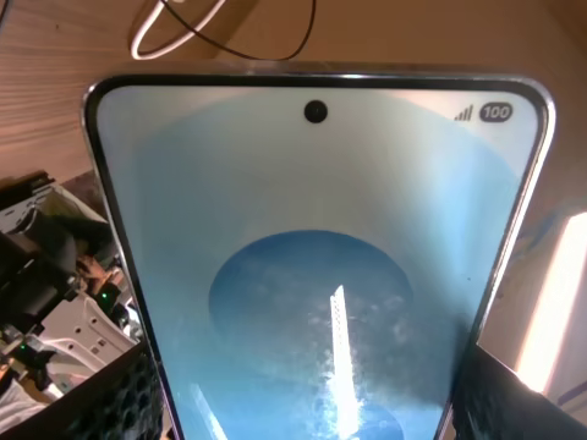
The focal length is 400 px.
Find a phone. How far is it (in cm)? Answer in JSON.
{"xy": [317, 193], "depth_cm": 7.0}
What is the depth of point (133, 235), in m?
0.07
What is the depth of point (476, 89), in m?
0.06
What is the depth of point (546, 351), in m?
2.03
